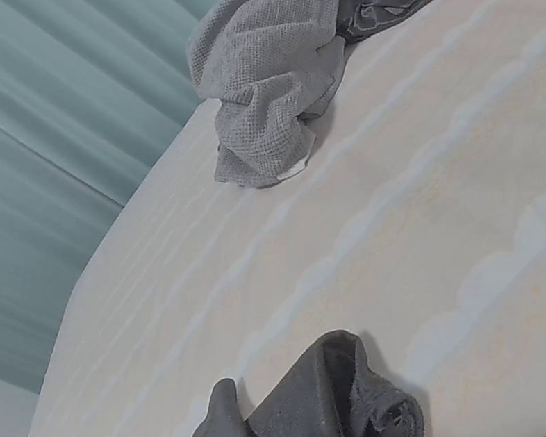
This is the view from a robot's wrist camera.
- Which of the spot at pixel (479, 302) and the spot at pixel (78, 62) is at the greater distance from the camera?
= spot at pixel (78, 62)
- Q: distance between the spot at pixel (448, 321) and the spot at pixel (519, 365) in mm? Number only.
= 30
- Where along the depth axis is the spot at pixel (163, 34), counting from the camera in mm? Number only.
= 1339
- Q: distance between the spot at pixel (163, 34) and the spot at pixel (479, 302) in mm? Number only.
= 1520
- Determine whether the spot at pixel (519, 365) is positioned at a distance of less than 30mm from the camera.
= No.
